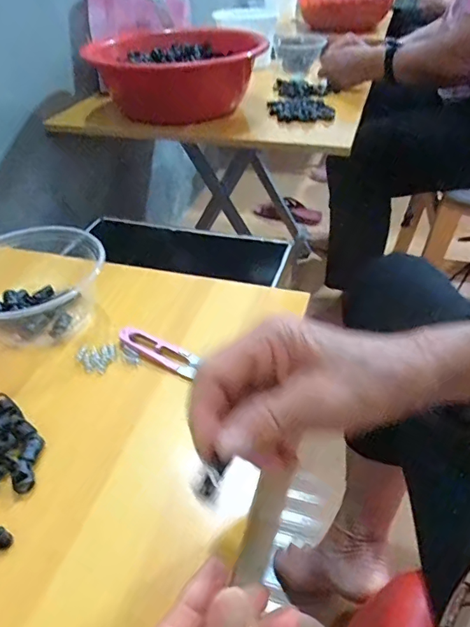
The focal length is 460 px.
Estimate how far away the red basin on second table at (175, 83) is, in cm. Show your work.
Endpoints: (80, 56), (268, 47)
Physical size ≈ 38.1 cm
Apparent size = √((268 - 80)² + (56 - 47)²) = 188 px
Depth = focal length × physical size / apparent size = 460 × 38.1 / 188 = 93.2 cm
